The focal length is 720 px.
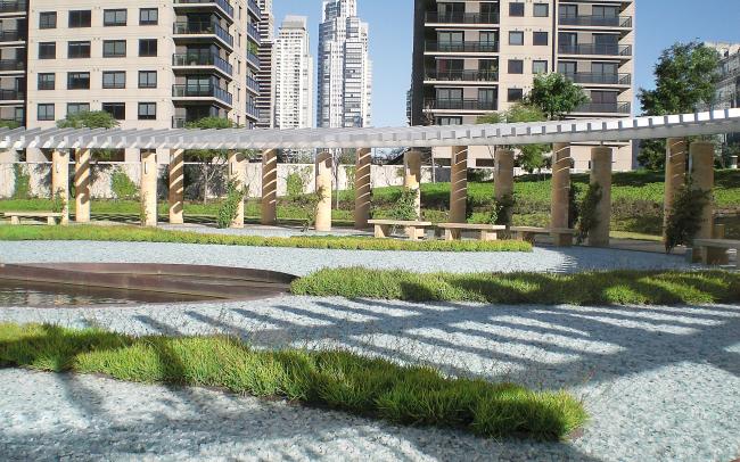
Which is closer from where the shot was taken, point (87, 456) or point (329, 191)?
point (87, 456)

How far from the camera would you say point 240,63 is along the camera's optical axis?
5178 centimetres

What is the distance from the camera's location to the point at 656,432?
390 centimetres

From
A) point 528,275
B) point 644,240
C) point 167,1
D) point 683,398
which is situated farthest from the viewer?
point 167,1

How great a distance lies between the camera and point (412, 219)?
19.5 m

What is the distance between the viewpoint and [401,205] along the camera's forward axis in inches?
762

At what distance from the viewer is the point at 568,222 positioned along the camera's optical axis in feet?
60.8

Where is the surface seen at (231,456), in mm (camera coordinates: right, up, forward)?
(-650, -1063, 3408)

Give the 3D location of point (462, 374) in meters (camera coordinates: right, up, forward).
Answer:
(0.64, -1.00, 5.03)

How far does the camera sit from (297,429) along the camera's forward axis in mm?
3840

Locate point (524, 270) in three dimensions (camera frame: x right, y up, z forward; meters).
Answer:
(2.53, -0.64, 11.88)

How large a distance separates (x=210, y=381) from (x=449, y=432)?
169cm

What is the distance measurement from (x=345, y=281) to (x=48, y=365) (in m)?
4.50

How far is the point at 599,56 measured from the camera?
4925cm

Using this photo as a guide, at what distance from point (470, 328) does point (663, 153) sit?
122 ft

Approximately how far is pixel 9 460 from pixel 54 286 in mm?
7657

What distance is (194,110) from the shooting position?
46250mm

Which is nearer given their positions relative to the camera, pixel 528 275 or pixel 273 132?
pixel 528 275

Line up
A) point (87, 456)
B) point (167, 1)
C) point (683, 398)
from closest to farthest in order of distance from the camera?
1. point (87, 456)
2. point (683, 398)
3. point (167, 1)

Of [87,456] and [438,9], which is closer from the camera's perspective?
[87,456]

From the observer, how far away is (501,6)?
1913 inches

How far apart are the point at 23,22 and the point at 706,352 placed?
50.4 metres

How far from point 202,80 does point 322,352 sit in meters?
43.2
